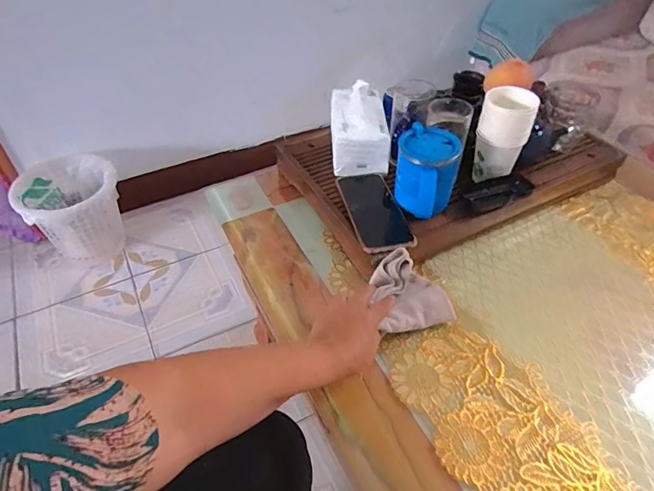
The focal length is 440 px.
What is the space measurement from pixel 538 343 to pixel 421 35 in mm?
1190

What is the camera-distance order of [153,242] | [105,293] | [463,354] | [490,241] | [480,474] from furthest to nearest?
[153,242], [105,293], [490,241], [463,354], [480,474]

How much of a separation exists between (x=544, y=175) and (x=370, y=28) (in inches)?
32.99

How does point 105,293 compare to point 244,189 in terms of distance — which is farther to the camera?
point 105,293

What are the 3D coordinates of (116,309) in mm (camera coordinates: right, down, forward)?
(-563, 172, 1180)

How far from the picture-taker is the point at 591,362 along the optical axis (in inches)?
22.74

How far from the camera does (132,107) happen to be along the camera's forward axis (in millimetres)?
1358

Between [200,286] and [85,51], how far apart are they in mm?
640

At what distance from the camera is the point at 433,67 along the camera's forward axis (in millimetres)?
1602

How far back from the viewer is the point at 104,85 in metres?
1.16

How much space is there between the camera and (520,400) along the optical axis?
0.53 m

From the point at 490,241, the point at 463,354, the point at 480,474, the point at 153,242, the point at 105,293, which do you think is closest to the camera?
the point at 480,474

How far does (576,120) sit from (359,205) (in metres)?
0.39

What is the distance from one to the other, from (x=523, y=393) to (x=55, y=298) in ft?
3.94

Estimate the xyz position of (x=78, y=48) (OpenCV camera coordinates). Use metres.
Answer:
(-0.600, -0.474, 1.071)

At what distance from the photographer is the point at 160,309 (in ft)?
3.88

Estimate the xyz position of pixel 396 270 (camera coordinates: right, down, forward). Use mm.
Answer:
(96, 35, 606)

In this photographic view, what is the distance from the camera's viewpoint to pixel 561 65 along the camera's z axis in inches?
53.39

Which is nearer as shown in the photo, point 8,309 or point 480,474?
point 480,474

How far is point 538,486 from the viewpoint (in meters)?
0.46

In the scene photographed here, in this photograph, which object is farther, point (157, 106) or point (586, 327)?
point (157, 106)

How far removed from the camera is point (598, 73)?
127.9 cm

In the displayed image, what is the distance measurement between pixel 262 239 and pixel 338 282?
0.503ft
